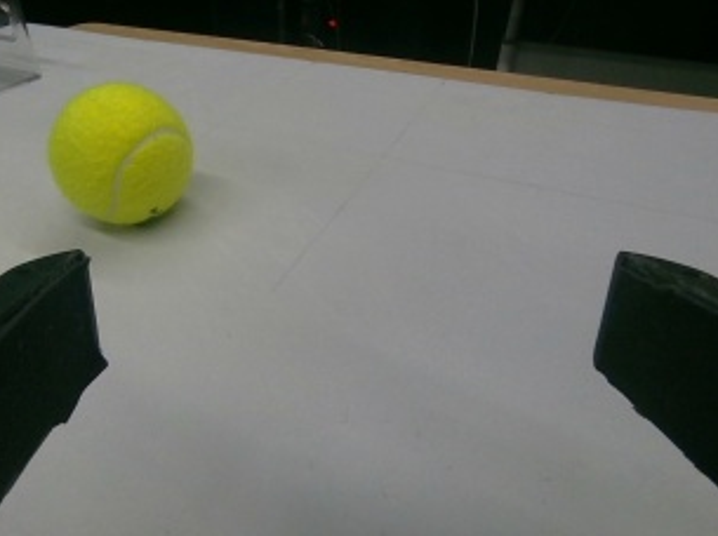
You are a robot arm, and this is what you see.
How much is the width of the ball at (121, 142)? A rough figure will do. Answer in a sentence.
From the image, the width of the ball at (121, 142) is estimated at 6 cm.

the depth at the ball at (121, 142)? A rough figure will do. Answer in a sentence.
The depth of the ball at (121, 142) is 22 cm.

